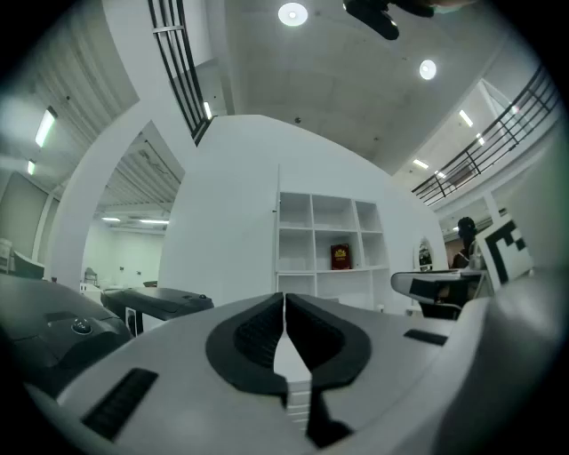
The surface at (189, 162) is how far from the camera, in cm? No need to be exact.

Maybe 147 centimetres.

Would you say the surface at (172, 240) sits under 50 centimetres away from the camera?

no

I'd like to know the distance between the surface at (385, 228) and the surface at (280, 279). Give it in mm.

1376 millimetres

